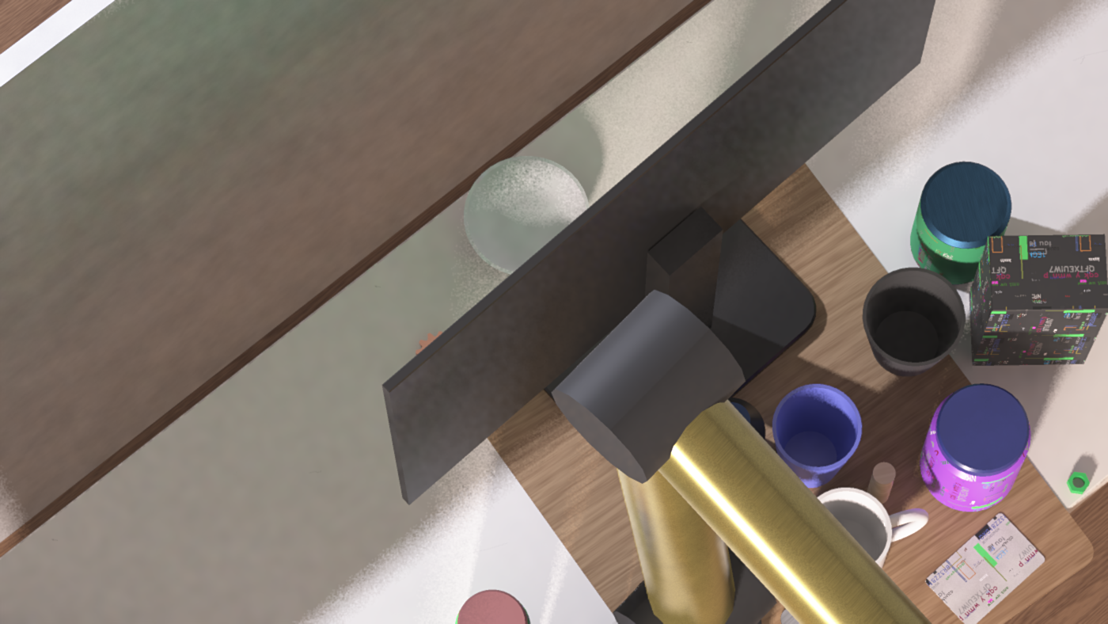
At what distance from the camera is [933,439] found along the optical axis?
312.6 centimetres

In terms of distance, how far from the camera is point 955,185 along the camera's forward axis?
318.2cm

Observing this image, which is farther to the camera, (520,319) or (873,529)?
(873,529)

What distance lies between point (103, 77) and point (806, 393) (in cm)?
61.3

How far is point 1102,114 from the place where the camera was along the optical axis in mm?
3315

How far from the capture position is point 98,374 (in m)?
3.655

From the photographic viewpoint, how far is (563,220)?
3.285 metres

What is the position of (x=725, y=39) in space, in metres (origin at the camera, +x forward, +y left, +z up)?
(3.335, -0.145, 0.231)

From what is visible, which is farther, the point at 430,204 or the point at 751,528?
the point at 430,204

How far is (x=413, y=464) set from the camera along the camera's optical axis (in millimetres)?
2980

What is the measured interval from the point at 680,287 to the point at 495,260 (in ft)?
0.863

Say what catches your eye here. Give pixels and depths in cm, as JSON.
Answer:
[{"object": "cup", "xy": [912, 320], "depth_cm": 326.0}]

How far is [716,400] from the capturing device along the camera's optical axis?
2.586 metres

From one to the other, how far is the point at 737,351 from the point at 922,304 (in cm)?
15.8

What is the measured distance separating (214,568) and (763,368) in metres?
0.479

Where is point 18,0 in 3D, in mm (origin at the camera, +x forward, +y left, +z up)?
(4029, 548, 319)

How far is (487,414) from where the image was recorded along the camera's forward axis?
9.939 ft

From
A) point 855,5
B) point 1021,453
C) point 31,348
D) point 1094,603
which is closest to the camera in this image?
point 855,5
